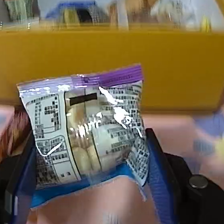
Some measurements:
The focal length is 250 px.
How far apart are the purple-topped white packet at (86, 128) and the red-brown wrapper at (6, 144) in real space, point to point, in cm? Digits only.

16.2

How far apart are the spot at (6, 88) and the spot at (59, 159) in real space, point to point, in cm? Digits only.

17.6

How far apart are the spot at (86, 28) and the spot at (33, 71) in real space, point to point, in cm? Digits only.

7.8

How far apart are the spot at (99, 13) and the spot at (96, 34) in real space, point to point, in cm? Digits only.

15.5

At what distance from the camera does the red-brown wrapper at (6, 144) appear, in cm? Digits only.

24.4

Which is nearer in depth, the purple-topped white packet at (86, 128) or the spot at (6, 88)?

purple-topped white packet at (86, 128)

